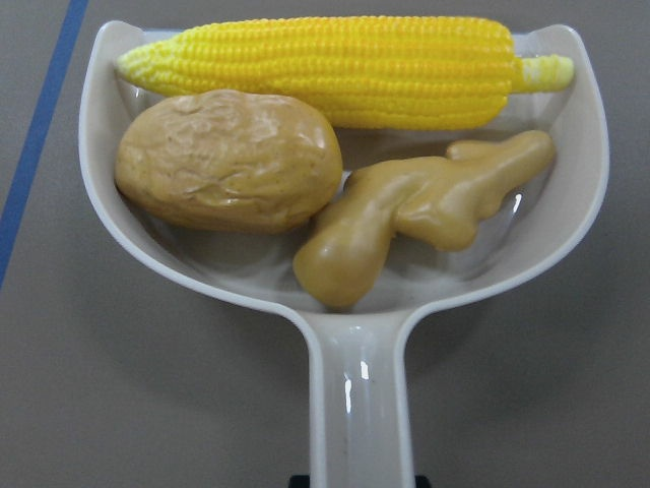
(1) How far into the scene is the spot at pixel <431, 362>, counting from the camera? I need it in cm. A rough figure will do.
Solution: 21 centimeters.
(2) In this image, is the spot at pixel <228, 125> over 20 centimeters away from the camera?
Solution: No.
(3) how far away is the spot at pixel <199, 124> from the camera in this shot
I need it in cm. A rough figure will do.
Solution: 17 centimeters.
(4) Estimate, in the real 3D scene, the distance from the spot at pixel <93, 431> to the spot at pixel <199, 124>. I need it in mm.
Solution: 138 millimeters.
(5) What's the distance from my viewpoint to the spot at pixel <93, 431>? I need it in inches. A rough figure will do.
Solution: 8 inches.
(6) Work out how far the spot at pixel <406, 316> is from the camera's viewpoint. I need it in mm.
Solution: 158 millimeters.
